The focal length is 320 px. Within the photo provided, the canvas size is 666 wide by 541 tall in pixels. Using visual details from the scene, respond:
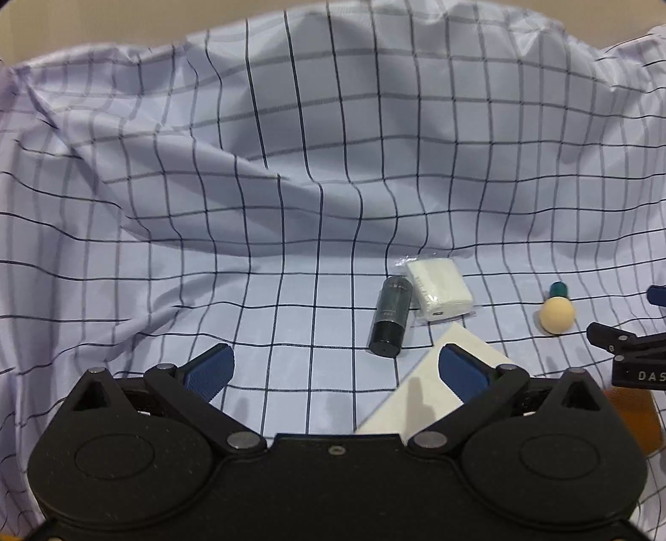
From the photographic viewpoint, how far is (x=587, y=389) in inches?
2.61

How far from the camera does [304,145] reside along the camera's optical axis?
25.4 centimetres

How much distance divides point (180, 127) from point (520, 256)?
37.6cm

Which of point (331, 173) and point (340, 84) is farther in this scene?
point (331, 173)

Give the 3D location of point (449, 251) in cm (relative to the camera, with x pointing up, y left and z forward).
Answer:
(2.1, -12.5, 32.4)

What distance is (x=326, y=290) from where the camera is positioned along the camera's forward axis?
30.4 cm

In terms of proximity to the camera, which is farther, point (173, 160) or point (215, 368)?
point (173, 160)

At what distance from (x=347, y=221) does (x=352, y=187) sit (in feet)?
0.108

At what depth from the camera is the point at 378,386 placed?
23.5 centimetres

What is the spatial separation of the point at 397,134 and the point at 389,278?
13.1 cm

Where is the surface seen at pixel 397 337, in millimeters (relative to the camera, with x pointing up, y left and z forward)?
(-54, -52, 246)

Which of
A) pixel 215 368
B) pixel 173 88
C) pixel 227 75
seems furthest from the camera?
pixel 173 88

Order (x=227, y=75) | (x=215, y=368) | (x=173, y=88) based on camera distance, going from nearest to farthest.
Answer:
(x=215, y=368), (x=227, y=75), (x=173, y=88)

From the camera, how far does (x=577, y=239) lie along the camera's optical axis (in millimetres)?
300

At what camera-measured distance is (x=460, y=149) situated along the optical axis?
26.3 cm

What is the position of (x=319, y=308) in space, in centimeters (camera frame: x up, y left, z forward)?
(-3.5, 1.2, 28.9)

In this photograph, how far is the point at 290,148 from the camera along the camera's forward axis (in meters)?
0.253

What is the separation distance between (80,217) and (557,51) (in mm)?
500

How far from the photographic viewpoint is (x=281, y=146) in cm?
25.0

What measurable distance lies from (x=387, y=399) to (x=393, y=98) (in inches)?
9.13

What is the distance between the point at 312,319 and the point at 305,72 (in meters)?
0.211

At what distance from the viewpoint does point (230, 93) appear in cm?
21.9

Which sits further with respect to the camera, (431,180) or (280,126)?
(431,180)
